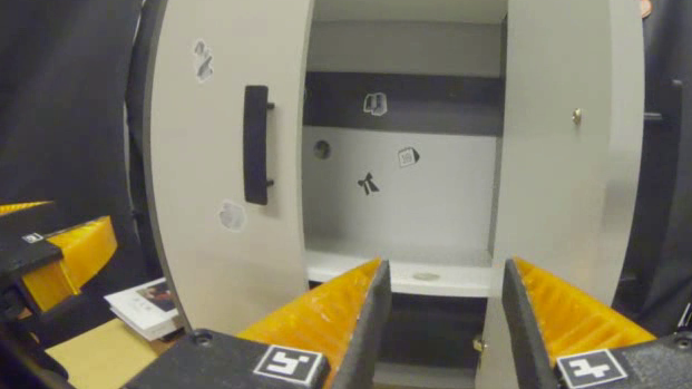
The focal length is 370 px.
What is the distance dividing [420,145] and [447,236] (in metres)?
0.19

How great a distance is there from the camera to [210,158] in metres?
0.45

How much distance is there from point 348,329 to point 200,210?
42.7 cm

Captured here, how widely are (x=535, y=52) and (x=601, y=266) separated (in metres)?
0.17

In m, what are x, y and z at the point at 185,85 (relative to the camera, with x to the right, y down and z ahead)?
(-0.231, -0.151, 0.439)

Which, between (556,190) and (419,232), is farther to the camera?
(419,232)

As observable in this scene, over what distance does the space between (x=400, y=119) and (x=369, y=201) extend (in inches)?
7.03

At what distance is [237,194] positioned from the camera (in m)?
0.45

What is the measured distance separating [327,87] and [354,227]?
30.2cm

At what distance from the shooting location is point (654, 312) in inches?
31.70

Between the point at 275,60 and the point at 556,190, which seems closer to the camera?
the point at 556,190

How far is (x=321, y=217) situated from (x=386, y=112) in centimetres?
26.4

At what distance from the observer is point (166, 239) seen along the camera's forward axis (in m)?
0.52

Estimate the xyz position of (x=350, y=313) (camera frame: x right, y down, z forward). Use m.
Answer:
(-0.001, 0.047, 0.118)

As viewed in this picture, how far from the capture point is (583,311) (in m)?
0.09

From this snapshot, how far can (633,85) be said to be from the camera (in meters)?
0.09

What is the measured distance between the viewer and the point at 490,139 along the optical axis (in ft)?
1.82

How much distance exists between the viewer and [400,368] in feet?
1.63

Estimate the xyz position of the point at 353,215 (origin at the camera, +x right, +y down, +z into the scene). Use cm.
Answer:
(1.3, 4.6, 67.9)

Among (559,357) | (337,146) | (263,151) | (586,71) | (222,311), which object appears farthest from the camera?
(337,146)

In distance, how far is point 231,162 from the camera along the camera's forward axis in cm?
44.2

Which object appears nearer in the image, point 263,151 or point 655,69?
point 263,151

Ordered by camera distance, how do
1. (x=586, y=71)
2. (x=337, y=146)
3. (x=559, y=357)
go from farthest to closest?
(x=337, y=146) > (x=586, y=71) > (x=559, y=357)
